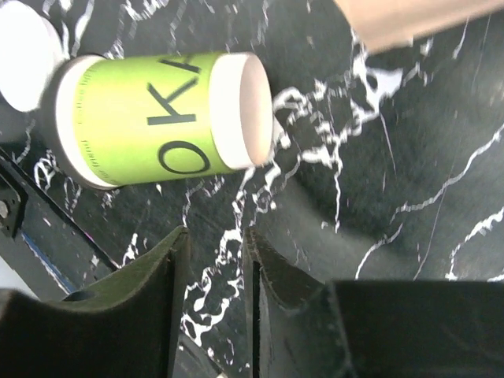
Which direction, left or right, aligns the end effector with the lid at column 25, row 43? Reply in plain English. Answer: Looks like left.
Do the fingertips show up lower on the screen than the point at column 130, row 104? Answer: Yes.
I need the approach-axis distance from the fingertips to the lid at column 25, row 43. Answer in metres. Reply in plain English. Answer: 0.220 m ahead.
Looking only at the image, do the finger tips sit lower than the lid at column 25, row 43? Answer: Yes.
